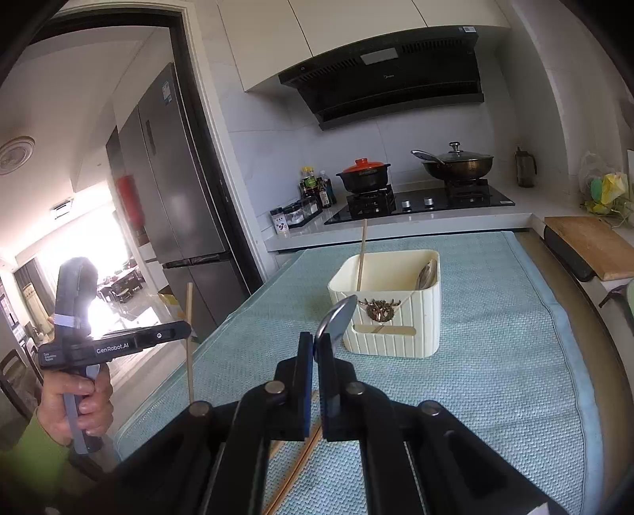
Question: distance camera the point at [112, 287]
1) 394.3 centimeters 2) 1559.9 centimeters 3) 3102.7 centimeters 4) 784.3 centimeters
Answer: 1

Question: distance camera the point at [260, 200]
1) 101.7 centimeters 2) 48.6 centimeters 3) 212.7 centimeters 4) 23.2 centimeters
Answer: 1

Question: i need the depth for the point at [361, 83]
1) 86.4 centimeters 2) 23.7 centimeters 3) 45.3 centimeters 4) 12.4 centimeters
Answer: 1

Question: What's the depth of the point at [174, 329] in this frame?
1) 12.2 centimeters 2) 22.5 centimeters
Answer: 2

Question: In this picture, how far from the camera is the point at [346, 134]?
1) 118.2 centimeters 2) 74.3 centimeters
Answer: 1

